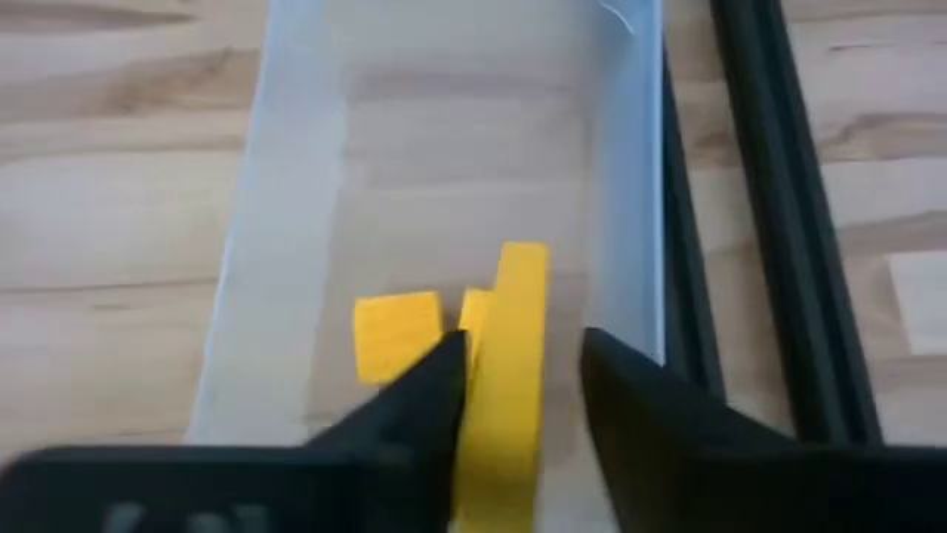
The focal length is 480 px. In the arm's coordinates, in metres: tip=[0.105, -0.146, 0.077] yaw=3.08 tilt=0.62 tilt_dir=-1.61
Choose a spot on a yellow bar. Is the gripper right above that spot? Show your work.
Yellow bar: pixel (503, 385)
Spot straight below the gripper: (526, 353)
Offset right in the picture ≈ -0.005 m
Offset up in the picture ≈ -0.007 m
Picture right, in the arm's axes = (cos(yaw), sin(yaw)) = (cos(3.08), sin(3.08)) = (-0.998, 0.062)
Picture up, in the arm's axes = (-sin(yaw), cos(yaw)) = (-0.062, -0.998)
Move = offset right * picture right + offset up * picture up = -0.005 * (-0.998, 0.062) + (-0.007) * (-0.062, -0.998) = (0.005, 0.007) m
Target = tip + move = (0.105, -0.146) + (0.005, 0.007) = (0.110, -0.139) m
Distance to move = sqrt(0.005^2 + 0.007^2) = 0.009 m
Lined up (within 0.02 m)? 0.009 < 0.02, so yes
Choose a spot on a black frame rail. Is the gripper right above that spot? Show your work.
Black frame rail: pixel (770, 222)
Spot straight below the gripper: (526, 353)
Offset right in the picture ≈ 0.107 m
Offset up in the picture ≈ 0.060 m
Picture right, in the arm's axes = (cos(yaw), sin(yaw)) = (cos(3.08), sin(3.08)) = (-0.998, 0.062)
Picture up, in the arm's axes = (-sin(yaw), cos(yaw)) = (-0.062, -0.998)
Move = offset right * picture right + offset up * picture up = 0.107 * (-0.998, 0.062) + 0.060 * (-0.062, -0.998) = (-0.111, -0.053) m
Target = tip + move = (0.105, -0.146) + (-0.111, -0.053) = (-0.006, -0.199) m
Distance to move = sqrt((-0.111)^2 + (-0.053)^2) = 0.123 m
Lined up (within 0.02 m)? 0.123 >= 0.02, so no
